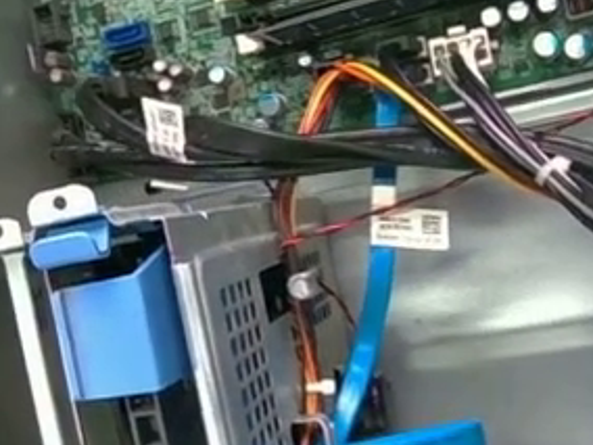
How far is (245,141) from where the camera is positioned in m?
0.246

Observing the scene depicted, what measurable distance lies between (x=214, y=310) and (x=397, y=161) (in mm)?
81

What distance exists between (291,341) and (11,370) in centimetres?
9.8

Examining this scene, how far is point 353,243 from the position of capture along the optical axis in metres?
0.324

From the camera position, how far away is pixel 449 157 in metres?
0.250

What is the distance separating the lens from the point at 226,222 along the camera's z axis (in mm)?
226

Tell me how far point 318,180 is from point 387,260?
6.4cm

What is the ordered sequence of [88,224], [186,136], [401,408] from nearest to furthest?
[88,224] → [186,136] → [401,408]

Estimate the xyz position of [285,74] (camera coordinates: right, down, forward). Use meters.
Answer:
(-0.005, -0.055, 0.312)

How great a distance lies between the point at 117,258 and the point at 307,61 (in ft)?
0.443

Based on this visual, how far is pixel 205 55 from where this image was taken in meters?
0.320

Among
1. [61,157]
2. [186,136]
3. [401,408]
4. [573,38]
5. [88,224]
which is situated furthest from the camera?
[401,408]

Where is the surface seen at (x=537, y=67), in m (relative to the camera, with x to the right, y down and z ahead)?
(0.081, -0.052, 0.287)

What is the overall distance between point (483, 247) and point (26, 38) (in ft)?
0.638

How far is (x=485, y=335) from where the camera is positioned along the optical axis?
31.7 centimetres

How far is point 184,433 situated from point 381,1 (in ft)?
0.509

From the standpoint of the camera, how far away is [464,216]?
0.316m

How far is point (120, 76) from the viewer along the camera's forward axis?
11.73 inches

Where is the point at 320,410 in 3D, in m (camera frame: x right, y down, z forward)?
(0.007, 0.058, 0.255)

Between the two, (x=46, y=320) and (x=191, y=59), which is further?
(x=191, y=59)

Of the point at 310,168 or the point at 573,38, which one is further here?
the point at 573,38

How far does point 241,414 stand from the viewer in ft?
0.671

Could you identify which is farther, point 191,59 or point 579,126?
point 191,59
